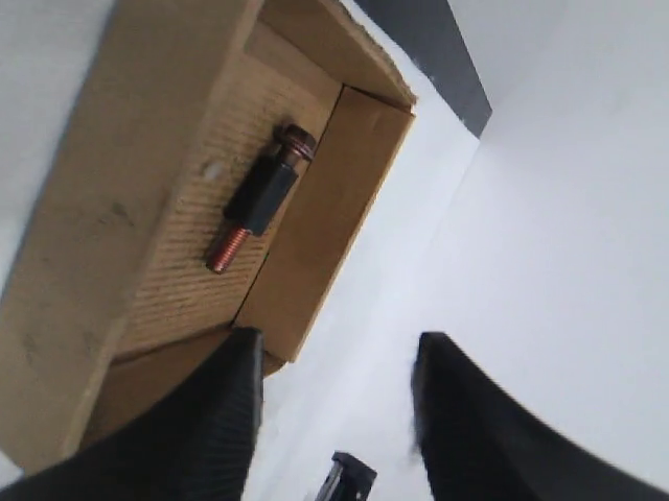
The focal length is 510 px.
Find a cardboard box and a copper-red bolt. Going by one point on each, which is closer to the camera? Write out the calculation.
Cardboard box: at (191, 84), depth ≈ 12.3 cm
Copper-red bolt: at (222, 256), depth ≈ 22.4 cm
Comparison: 12.3 < 22.4
Answer: cardboard box
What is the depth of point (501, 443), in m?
0.073
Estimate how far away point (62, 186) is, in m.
0.138
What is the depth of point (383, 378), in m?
0.755
